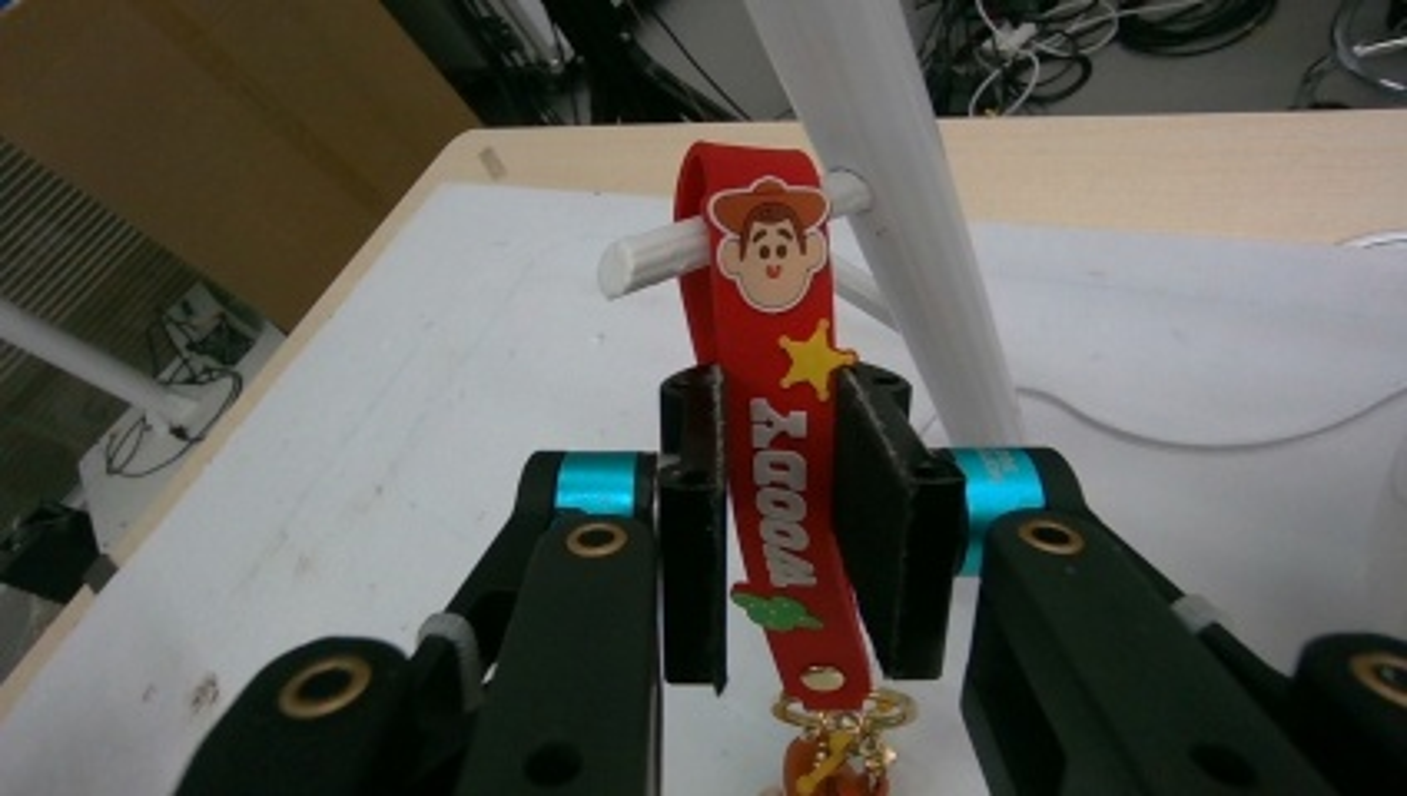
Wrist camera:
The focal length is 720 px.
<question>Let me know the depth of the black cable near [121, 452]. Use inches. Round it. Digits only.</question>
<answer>77</answer>
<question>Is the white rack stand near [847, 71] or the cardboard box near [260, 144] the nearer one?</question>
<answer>white rack stand</answer>
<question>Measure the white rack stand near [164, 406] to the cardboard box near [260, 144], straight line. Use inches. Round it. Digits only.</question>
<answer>31</answer>
